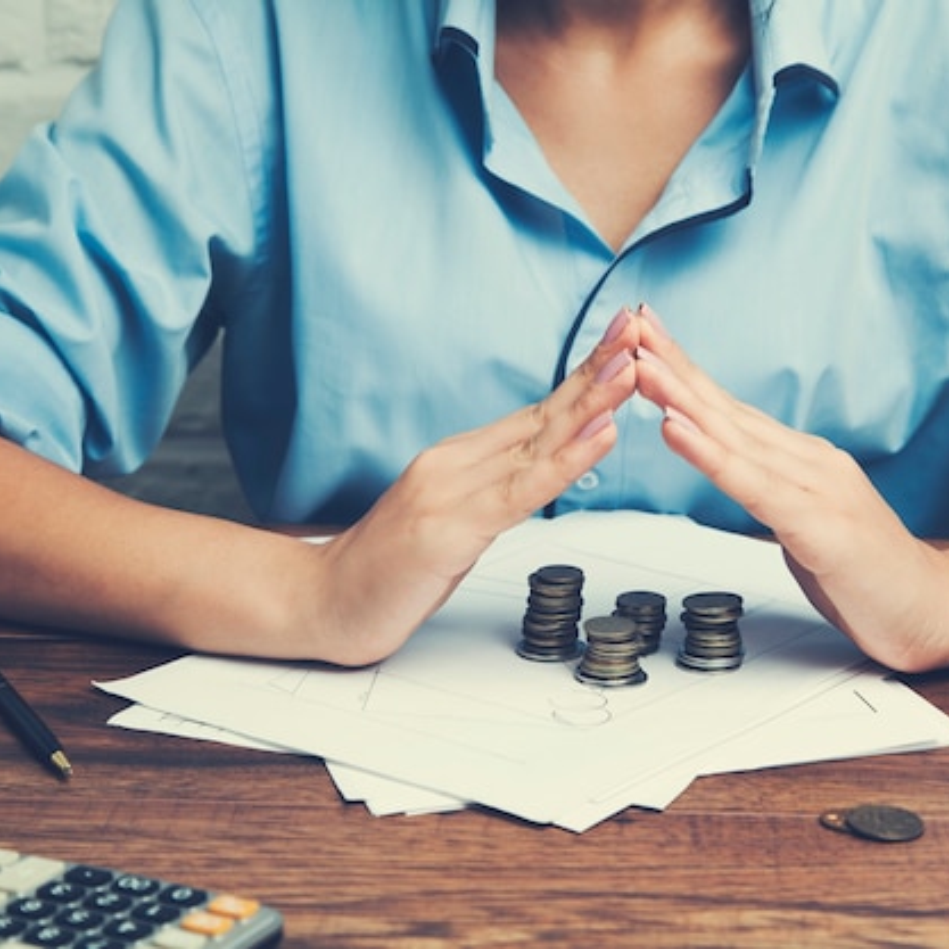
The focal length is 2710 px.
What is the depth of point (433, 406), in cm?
156.5
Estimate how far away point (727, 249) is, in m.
1.547
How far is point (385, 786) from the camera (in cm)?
113.7
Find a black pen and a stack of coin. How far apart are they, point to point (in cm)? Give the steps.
Black pen: pixel (12, 708), depth ≈ 120.2 cm
Stack of coin: pixel (551, 615), depth ≈ 127.9 cm
Difference across the image ≈ 24.1 cm
Depth difference = 127.9 - 120.2 = 7.7 cm
Distance = √(difference across the image² + depth difference²) = √(24.1² + 7.7²) = 25.3 cm
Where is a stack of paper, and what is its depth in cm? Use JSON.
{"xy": [542, 711], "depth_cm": 121.2}
